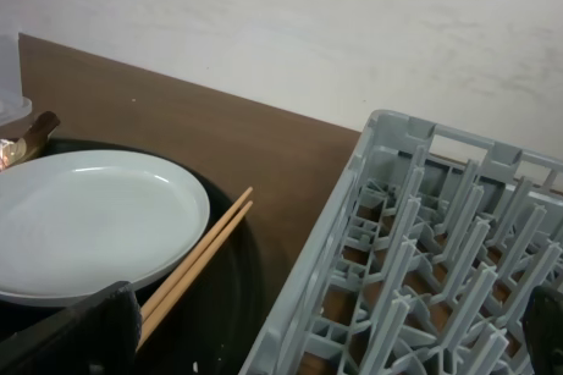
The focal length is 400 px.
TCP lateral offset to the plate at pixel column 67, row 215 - 8.8 inches left
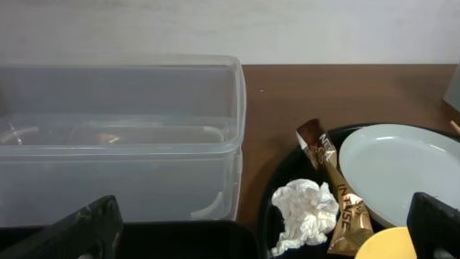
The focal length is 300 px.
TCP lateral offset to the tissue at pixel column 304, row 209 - 1.4 inches right
